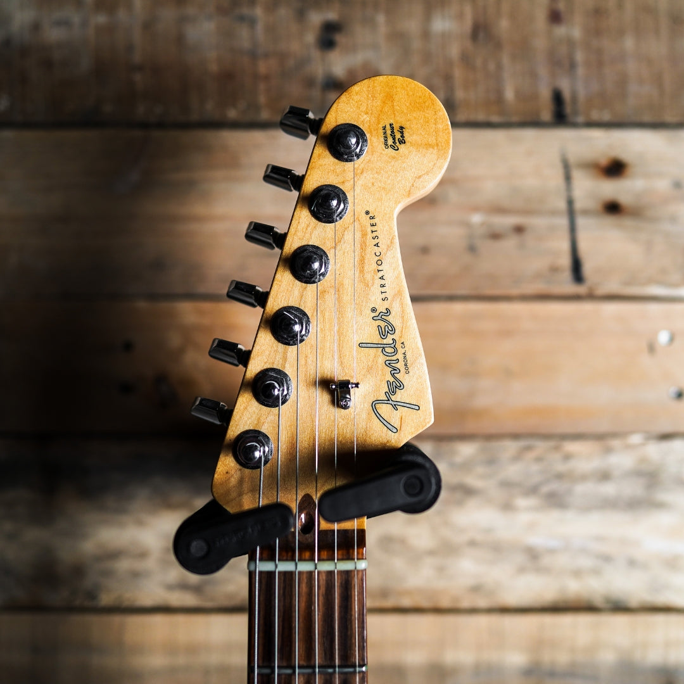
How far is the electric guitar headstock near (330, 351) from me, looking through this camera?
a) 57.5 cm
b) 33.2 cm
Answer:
b) 33.2 cm
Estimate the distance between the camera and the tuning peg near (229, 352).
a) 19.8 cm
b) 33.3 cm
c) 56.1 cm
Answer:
b) 33.3 cm
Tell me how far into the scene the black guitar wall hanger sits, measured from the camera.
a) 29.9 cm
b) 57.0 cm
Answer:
a) 29.9 cm
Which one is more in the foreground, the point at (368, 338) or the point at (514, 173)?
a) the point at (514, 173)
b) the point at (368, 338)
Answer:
b) the point at (368, 338)
